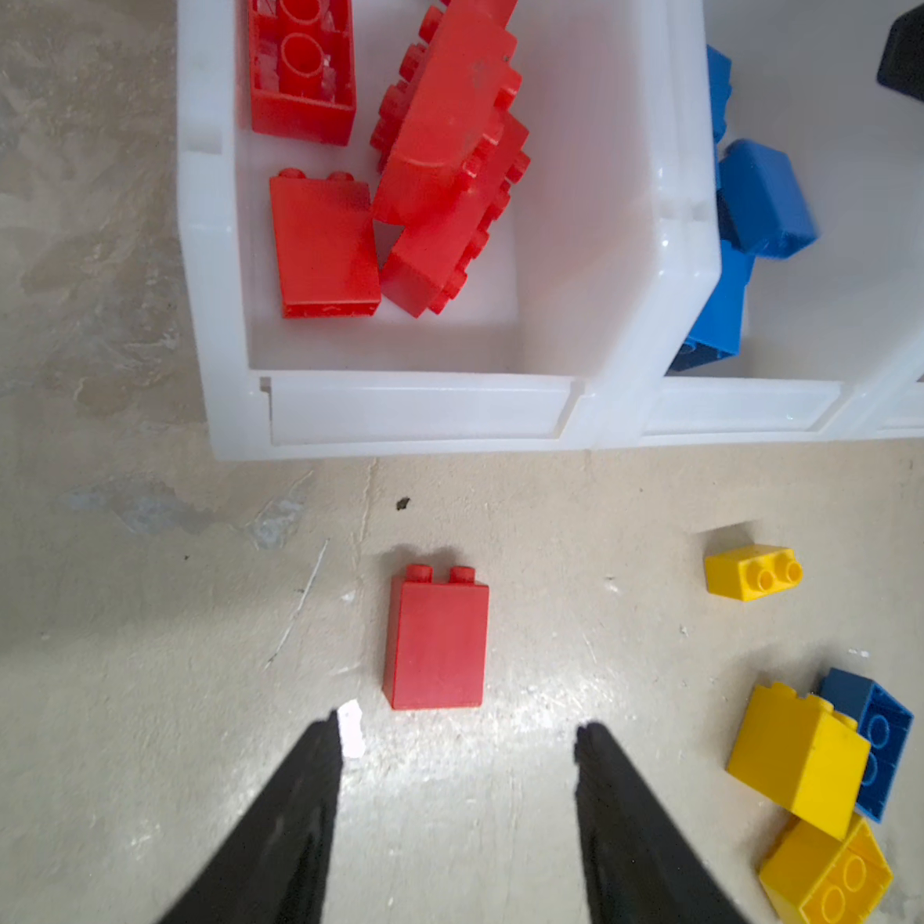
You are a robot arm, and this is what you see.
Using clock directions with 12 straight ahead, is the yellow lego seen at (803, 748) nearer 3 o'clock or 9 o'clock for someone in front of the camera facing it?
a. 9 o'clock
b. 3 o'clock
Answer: a. 9 o'clock
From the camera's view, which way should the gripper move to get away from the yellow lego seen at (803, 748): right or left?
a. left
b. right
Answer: a. left
